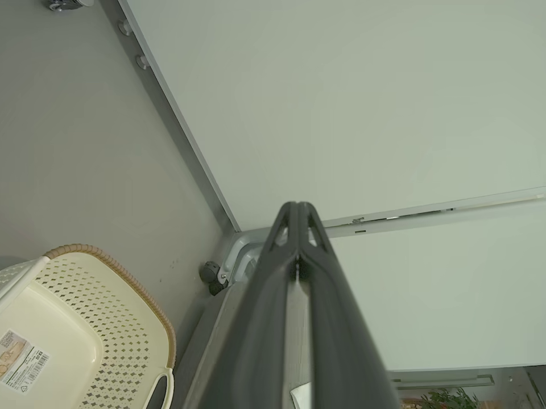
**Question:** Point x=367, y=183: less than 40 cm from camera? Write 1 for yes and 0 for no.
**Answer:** 0

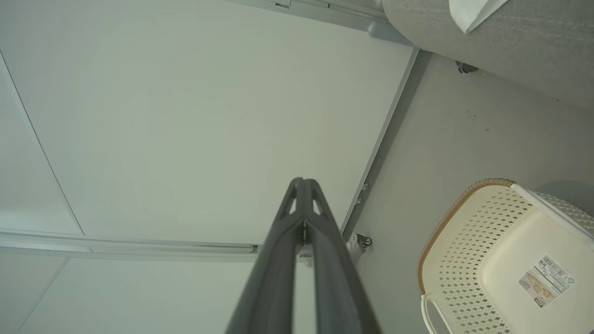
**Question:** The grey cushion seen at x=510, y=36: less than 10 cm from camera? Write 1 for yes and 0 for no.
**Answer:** 0

